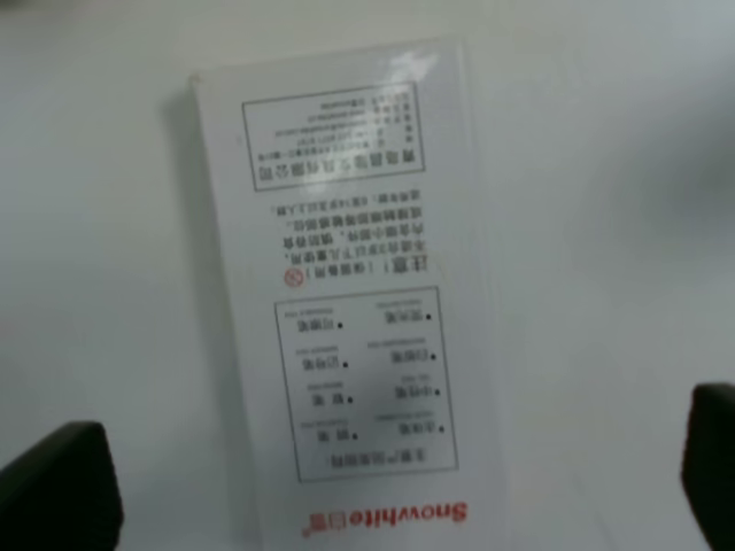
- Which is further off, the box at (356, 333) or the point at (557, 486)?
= point at (557, 486)
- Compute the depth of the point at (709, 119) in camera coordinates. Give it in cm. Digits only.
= 21.7
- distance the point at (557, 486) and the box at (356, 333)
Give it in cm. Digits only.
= 9.5
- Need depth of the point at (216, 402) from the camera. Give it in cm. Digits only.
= 24.7
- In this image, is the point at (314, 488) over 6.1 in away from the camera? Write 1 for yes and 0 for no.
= 1
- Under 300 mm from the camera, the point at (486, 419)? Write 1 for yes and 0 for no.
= 1
